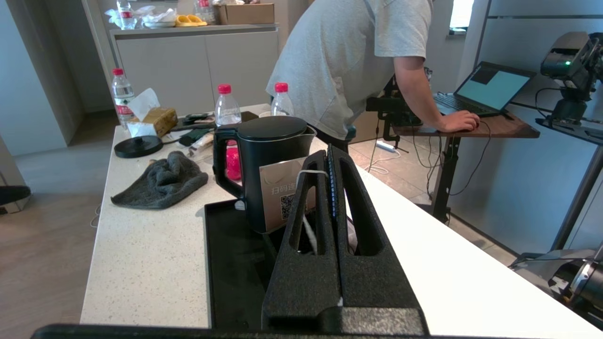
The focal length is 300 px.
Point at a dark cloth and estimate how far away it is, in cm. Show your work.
Position in the image: (172, 178)
Edge pixels: (128, 207), (195, 163)
Size in the image = sqrt((195 - 128)**2 + (207 - 163)**2) = 80 px
True size ~ 20.5 cm
Distance = focal length * true size / size in the image = 300 * 20.5 / 80 = 76.9 cm
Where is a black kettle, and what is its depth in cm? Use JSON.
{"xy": [273, 138], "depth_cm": 47.6}
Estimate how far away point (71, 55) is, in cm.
399.1
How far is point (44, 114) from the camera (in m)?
3.069
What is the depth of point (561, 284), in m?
1.091
